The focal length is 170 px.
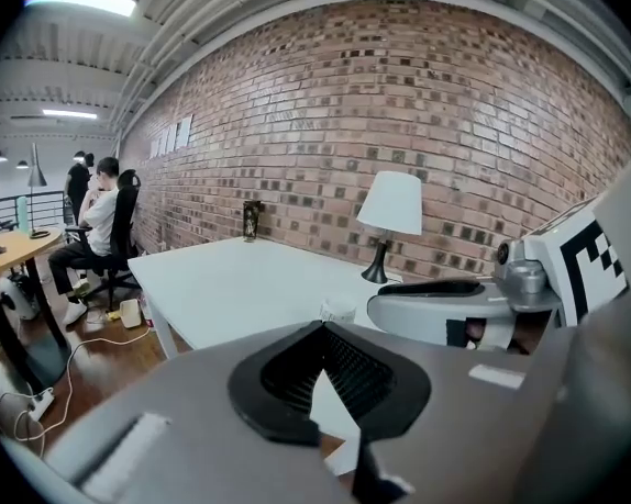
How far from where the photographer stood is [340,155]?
640 millimetres

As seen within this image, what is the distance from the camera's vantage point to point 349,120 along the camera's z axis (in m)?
0.589

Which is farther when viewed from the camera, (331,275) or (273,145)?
(273,145)

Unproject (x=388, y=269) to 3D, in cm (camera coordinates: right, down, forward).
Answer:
(30.9, 7.7, 66.4)

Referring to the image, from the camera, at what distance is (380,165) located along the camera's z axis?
58.8 cm

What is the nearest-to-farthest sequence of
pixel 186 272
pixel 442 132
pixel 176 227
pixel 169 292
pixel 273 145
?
pixel 169 292
pixel 186 272
pixel 442 132
pixel 273 145
pixel 176 227

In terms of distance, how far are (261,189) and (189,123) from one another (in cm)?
111.2

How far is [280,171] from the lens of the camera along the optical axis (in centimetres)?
76.4

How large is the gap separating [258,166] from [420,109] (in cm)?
82.0

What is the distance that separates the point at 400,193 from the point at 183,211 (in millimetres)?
1591

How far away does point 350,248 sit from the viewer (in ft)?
2.338

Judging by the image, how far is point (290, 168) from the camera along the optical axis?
74.0 cm

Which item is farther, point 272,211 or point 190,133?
point 190,133

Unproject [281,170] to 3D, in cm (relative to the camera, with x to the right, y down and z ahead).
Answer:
(-16.9, -40.2, 76.0)

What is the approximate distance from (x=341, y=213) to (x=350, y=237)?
11.2cm

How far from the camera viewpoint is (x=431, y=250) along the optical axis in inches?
22.86

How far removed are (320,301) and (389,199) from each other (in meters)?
0.342

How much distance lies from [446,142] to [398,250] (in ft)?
1.614

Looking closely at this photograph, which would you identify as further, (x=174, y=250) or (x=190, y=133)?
(x=190, y=133)

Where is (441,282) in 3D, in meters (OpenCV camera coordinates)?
(0.125, 0.032, 0.141)

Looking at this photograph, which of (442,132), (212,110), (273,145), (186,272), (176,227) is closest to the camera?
(186,272)

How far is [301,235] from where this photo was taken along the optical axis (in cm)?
78.9

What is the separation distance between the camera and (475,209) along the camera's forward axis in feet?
1.568
